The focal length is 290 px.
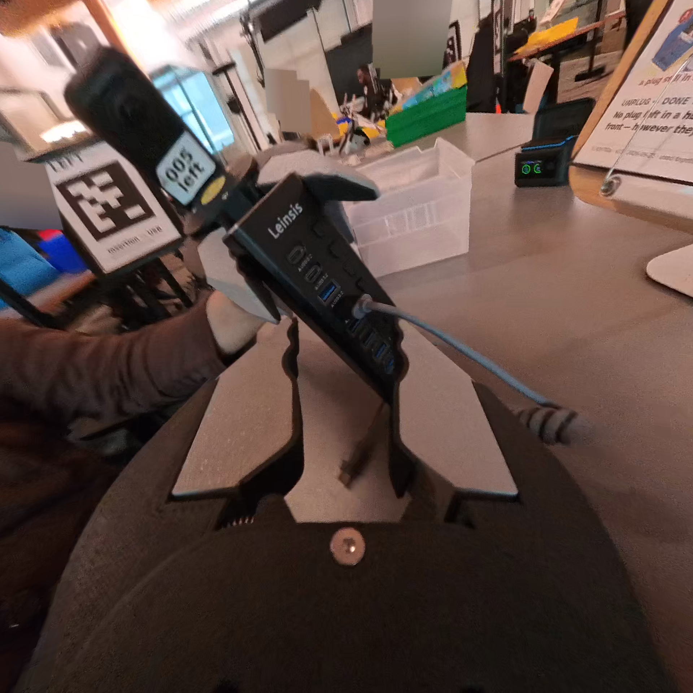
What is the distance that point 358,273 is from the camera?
0.561 ft

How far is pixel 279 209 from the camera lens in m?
0.14

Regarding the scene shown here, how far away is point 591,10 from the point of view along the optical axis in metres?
4.03

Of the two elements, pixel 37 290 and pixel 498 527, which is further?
pixel 37 290

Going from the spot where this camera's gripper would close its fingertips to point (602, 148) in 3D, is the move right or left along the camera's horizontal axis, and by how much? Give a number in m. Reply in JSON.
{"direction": "right", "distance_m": 0.189}

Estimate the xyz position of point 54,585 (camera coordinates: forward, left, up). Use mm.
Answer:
(266, 267, -219)

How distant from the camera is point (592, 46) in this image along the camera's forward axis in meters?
4.04

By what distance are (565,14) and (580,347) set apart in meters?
6.75

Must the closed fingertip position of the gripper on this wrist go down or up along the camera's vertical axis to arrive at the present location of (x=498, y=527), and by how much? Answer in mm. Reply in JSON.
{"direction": "down", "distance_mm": 49}

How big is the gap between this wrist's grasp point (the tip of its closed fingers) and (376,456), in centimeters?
11.0

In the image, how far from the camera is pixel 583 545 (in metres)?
0.05

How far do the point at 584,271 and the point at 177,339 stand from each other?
453 mm

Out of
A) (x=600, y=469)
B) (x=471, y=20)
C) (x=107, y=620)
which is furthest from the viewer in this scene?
(x=471, y=20)

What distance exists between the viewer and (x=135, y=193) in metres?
0.73

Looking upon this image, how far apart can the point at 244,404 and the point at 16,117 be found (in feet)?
19.17

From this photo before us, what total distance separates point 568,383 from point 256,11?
1.82 m

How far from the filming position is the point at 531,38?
3209mm

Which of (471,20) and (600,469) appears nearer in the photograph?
(600,469)

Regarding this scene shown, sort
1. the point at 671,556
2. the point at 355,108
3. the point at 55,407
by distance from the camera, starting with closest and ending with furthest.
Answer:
the point at 671,556, the point at 55,407, the point at 355,108

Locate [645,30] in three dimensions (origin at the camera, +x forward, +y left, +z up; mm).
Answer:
(198, -204, 216)

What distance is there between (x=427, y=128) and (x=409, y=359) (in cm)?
128.9

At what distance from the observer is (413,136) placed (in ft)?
3.58

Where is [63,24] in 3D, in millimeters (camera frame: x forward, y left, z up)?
(3761, 3658, 4162)

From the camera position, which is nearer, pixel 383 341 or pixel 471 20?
pixel 383 341

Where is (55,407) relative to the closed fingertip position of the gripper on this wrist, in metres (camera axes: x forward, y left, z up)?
(0.219, 0.372, -0.092)

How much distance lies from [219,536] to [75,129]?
2417 mm

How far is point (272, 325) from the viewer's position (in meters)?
0.41
